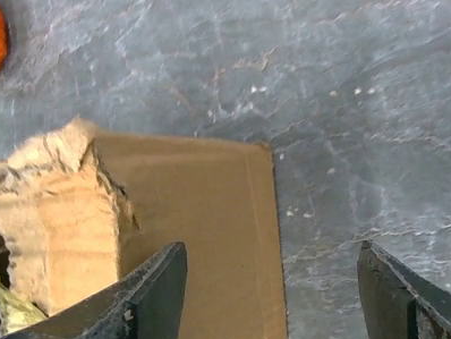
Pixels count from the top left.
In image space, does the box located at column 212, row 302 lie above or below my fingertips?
Below
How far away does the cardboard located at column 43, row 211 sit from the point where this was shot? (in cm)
About 14.0 centimeters
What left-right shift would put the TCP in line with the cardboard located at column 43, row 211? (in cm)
Left 7.2 centimeters
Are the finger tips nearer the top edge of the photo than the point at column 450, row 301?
Yes
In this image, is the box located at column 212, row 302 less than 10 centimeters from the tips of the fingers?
Yes
